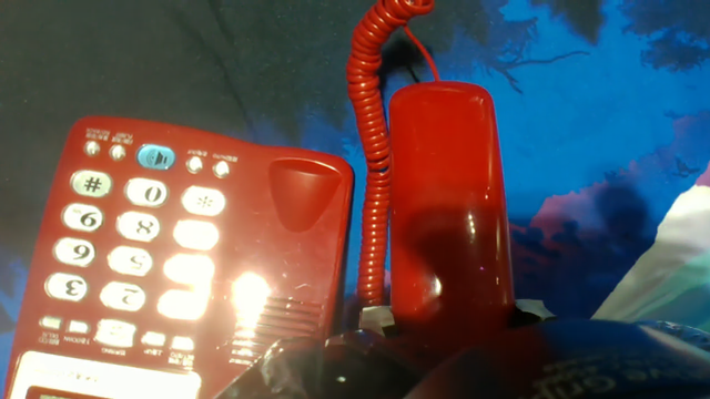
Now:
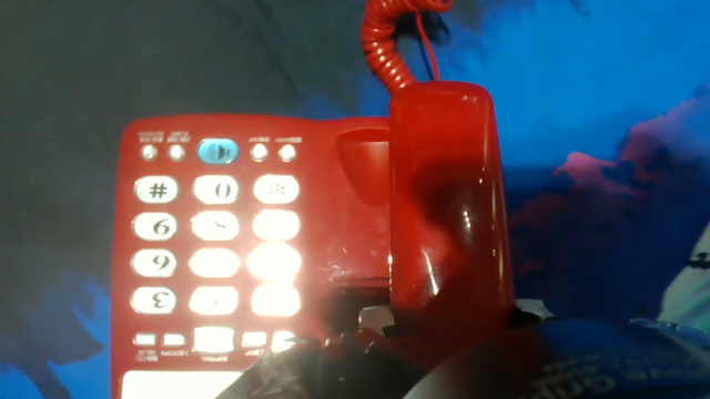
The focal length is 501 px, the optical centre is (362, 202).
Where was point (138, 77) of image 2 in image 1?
[99, 77]
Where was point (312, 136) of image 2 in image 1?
[248, 158]
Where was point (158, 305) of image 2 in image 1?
[70, 292]
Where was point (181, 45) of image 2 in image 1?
[145, 56]
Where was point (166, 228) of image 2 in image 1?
[93, 221]
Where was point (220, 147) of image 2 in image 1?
[158, 154]
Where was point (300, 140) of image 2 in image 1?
[235, 159]
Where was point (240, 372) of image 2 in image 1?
[136, 368]
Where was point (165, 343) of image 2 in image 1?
[70, 329]
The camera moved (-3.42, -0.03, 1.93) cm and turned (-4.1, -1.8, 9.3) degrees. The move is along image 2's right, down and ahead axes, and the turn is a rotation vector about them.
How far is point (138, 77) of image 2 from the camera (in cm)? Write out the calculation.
Same point in image 1: (99, 77)
Lens distortion: small
Without the rotation = (99, 77) rotated by (4.1, 1.8, -9.3) degrees = (95, 84)
Shift in x = 95 - 138 = -43 px
Pixels from centre = 95 - 362 = -267 px
Depth = (focal length * move right - pixels from centre * move ahead) / shift = (501 * (-3.42) - (-267) * 1.93) / (-43) = (-1713.42 - (-515.31)) / (-43) = -1198.11 / (-43) = 27.9 cm
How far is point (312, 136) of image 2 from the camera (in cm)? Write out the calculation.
Same point in image 1: (248, 158)
Lens distortion: small
Without the rotation = (248, 158) rotated by (4.1, 1.8, -9.3) degrees = (255, 140)
Shift in x = 255 - 312 = -57 px
Pixels from centre = 255 - 362 = -107 px
Depth = (focal length * move right - pixels from centre * move ahead) / shift = (501 * (-3.42) - (-107) * 1.93) / (-57) = (-1713.42 - (-206.51)) / (-57) = -1506.91 / (-57) = 26.4 cm
